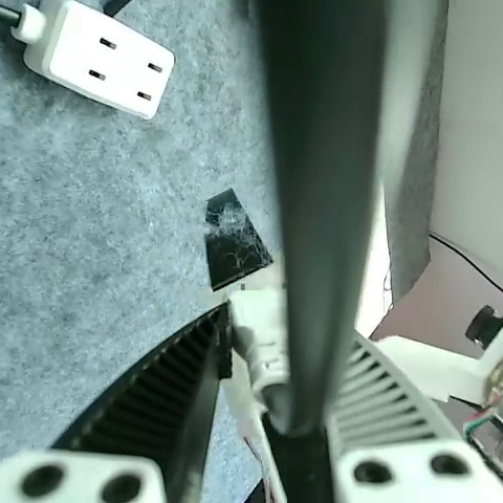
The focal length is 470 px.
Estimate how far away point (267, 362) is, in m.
0.115
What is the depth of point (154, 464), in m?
0.079
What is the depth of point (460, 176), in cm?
52.6
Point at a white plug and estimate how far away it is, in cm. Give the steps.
Pixel: (83, 49)
Edge pixels: (20, 20), (164, 87)
Size in the image = sqrt((164 - 20)^2 + (87 - 20)^2) = 159 px
Physical size: about 5.7 cm
Distance from the camera = focal length * physical size / size in the image = 470 * 5.7 / 159 = 16.8 cm
